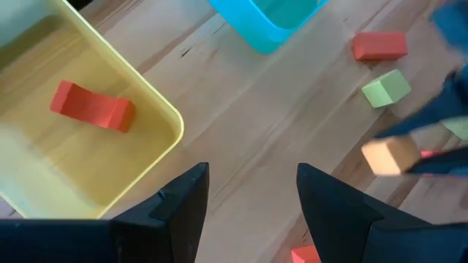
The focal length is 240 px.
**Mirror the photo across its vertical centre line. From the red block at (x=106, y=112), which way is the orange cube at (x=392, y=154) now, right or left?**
left

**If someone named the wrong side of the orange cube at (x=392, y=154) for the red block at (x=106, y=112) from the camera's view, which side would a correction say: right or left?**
left

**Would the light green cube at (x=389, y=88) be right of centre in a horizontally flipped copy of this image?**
no

